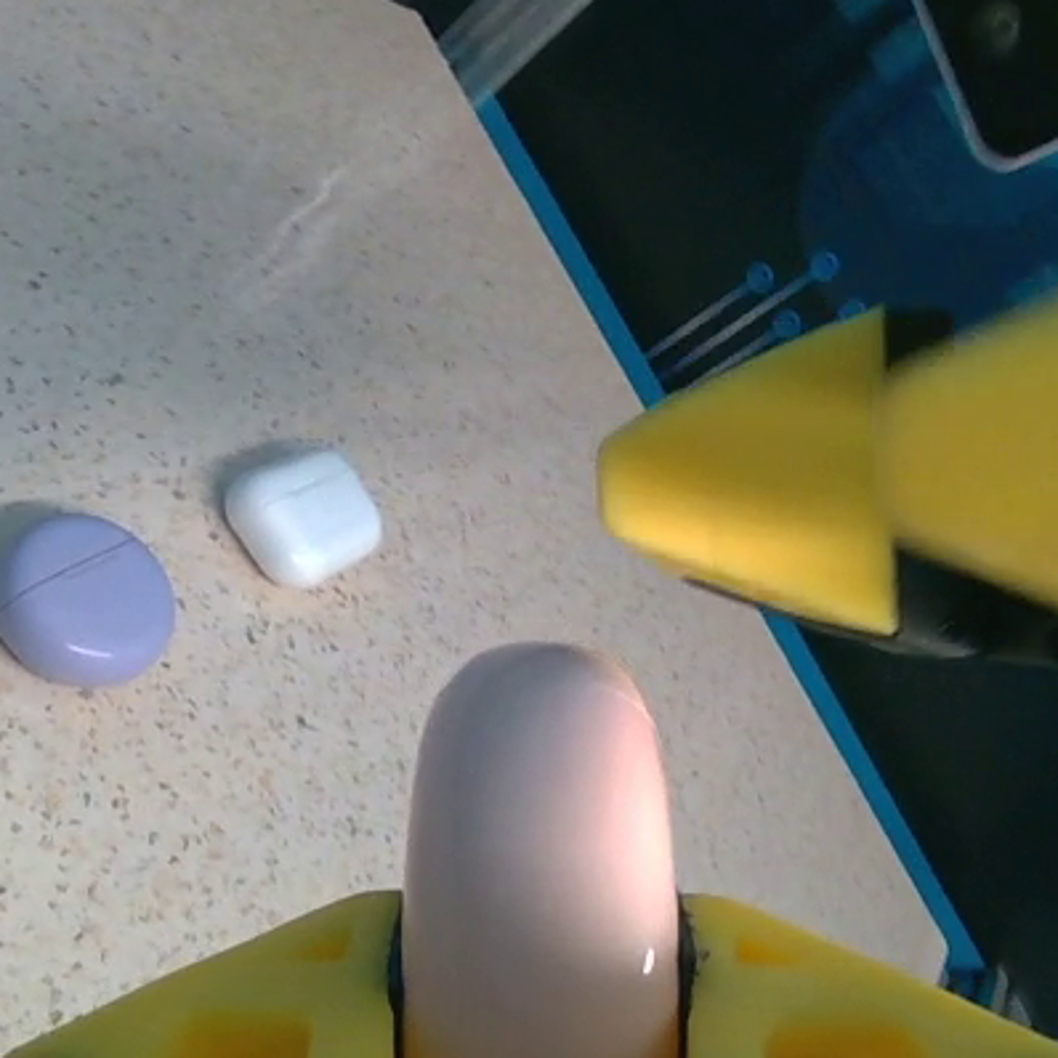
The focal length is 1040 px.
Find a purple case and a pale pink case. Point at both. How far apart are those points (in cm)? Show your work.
Purple case: at (81, 596), depth: about 26.8 cm
Pale pink case: at (538, 873), depth: about 6.8 cm
Gap across the image: about 11.8 cm
Depth gap = 26.8 - 6.8 = 20.0 cm
Total distance = sqrt(gap across the image^2 + depth gap^2) = sqrt(11.8^2 + 20.0^2) = 23.2 cm
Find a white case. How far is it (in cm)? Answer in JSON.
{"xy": [304, 517], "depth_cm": 34.6}
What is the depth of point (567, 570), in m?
0.502
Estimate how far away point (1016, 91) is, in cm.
17.0
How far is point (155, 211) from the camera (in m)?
0.397
